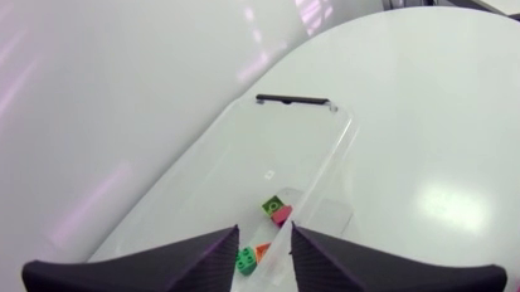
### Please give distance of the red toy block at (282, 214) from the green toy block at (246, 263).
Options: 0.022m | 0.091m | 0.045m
0.091m

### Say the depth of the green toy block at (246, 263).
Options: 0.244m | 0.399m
0.399m

